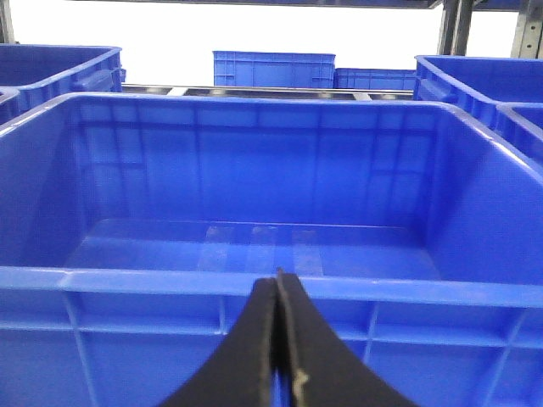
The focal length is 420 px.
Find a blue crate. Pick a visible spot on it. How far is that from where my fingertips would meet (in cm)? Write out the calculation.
Where the fingertips would meet: at (279, 308), depth: about 11.7 cm
Blue crate: at (266, 69), depth: about 131.7 cm
Ahead = object depth - fingertip depth = 131.7 - 11.7 = 120.0 cm
Right of the fingertips: about -0.9 cm
Down from the fingertips: about -42.2 cm
Straight-line distance = sqrt(ahead^2 + right^2 + down^2) = sqrt(120.0^2 + (-0.9)^2 + (-42.2)^2) = 127.2 cm
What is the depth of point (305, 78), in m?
1.304
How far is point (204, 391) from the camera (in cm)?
6.5
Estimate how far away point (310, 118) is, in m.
0.463
